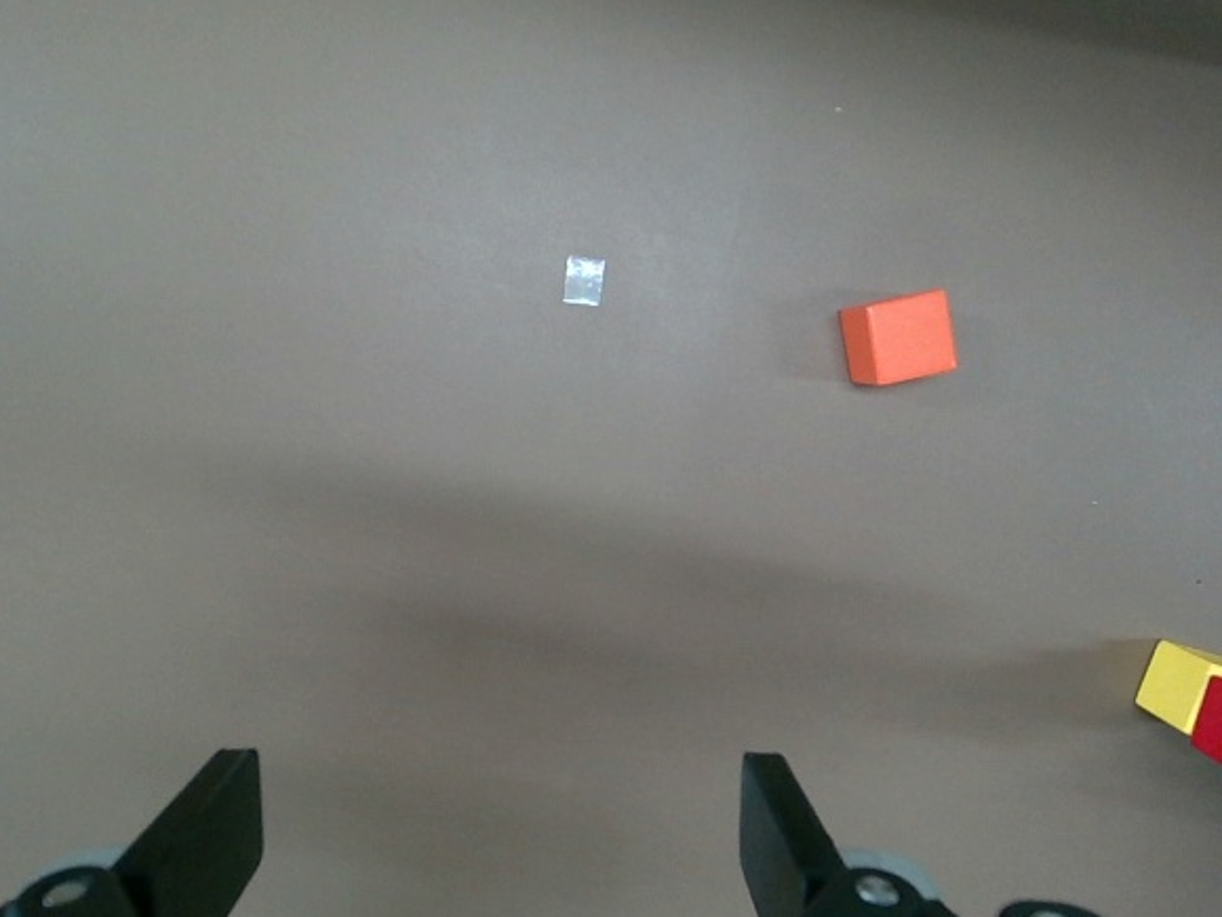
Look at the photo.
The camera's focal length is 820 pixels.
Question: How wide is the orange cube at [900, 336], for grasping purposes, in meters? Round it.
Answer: Best guess: 0.07 m.

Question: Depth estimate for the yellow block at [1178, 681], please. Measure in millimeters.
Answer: I'd say 539 mm.

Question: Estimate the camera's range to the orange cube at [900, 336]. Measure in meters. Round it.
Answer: That's 0.49 m.

